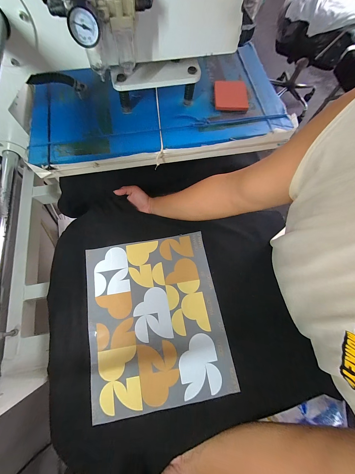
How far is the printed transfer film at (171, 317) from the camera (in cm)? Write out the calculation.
Endpoints: (127, 243), (164, 410)
Actual span ≈ 37.7 cm
Span in pixels = sqrt((164 - 127)^2 + (410 - 243)^2) = 171 px
Focal length ≈ 180 px
Depth = focal length * actual span / span in pixels = 180 * 37.7 / 171 = 39.7 cm
